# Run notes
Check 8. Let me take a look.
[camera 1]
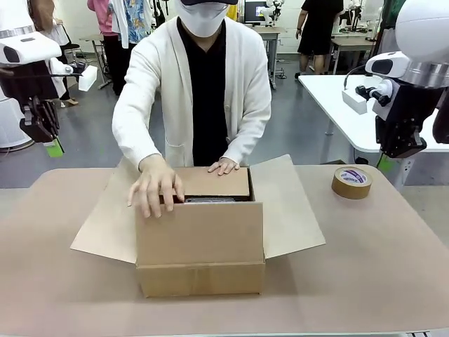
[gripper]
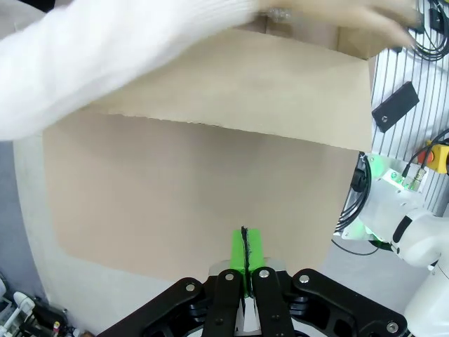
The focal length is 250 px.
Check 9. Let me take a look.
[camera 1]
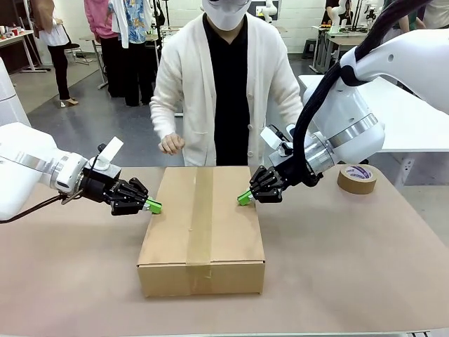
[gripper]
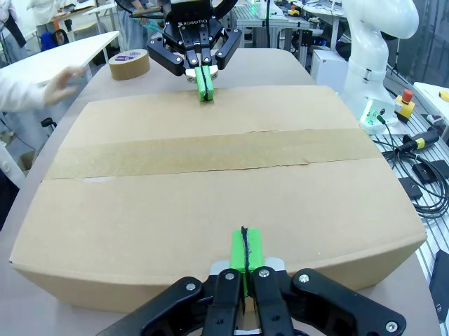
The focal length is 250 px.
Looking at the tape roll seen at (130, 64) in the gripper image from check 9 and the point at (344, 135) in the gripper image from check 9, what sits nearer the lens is the point at (344, 135) in the gripper image from check 9.
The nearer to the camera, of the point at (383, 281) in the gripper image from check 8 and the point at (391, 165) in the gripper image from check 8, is the point at (391, 165) in the gripper image from check 8.
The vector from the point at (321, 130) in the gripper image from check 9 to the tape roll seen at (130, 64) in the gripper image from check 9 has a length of 21 inches.
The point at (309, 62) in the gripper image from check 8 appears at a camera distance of 10 inches.
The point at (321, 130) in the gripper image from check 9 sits 10 inches from the camera.
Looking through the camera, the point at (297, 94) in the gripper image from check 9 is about 12 inches away.
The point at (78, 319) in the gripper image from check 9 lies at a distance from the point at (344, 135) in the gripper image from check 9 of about 14 inches.
